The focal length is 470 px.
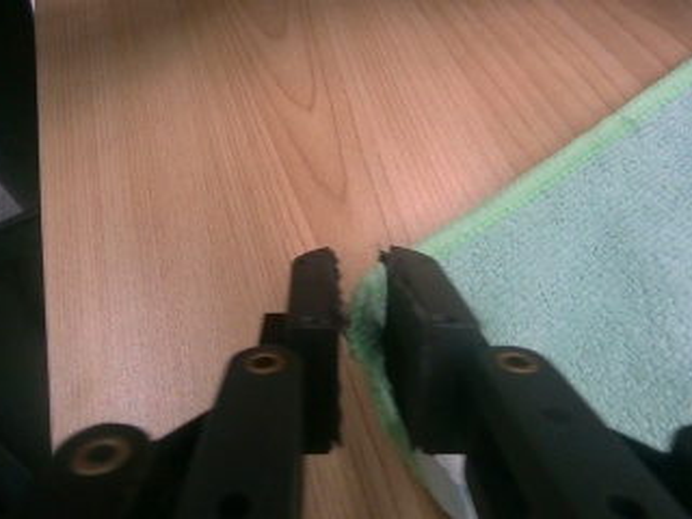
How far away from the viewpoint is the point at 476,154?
153 millimetres

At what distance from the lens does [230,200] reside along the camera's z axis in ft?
0.498

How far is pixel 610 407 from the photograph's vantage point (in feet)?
0.391

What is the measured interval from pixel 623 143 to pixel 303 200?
0.333ft

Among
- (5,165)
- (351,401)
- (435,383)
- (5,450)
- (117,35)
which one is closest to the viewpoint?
(435,383)

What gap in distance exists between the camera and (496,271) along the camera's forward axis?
0.136m

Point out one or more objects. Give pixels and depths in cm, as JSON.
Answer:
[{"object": "cloth", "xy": [641, 249], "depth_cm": 13.6}]

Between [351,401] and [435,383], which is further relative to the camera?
[351,401]

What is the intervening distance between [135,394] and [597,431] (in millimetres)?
114

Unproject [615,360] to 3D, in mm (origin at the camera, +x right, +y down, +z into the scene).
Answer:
(69, 26, 124)

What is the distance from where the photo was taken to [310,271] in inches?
3.69

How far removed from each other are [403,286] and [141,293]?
3.54 inches

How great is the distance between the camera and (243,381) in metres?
0.066

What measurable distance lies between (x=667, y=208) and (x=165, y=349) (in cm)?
15.0

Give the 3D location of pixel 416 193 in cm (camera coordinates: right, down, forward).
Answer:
(2.2, -2.1, 14.8)

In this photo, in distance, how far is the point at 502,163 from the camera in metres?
0.151

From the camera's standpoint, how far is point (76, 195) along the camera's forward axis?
0.156m

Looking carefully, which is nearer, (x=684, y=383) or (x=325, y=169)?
(x=684, y=383)
